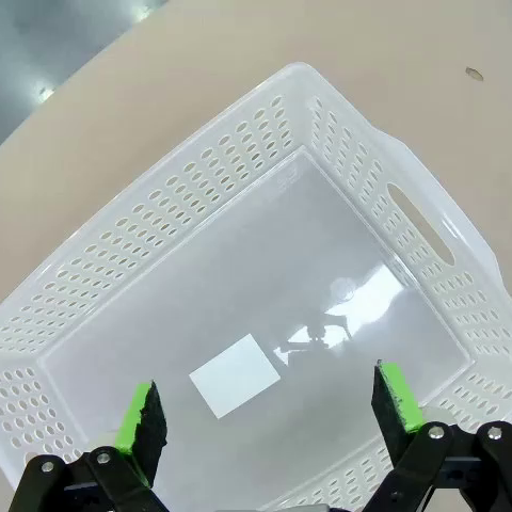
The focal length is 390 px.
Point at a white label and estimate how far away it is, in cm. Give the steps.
Pixel: (236, 373)
Edge pixels: (219, 354), (249, 399)
Size in pixels = √((249 − 219)² + (399 − 354)²) = 54 px
Physical size ≈ 3.7 cm
Distance = focal length × physical size ÷ size in pixels = 390 × 3.7 ÷ 54 = 26.7 cm
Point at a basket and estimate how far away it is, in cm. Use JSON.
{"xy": [230, 160], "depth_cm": 24.0}
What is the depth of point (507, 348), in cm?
18.8
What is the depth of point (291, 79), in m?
0.21
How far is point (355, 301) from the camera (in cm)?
25.3
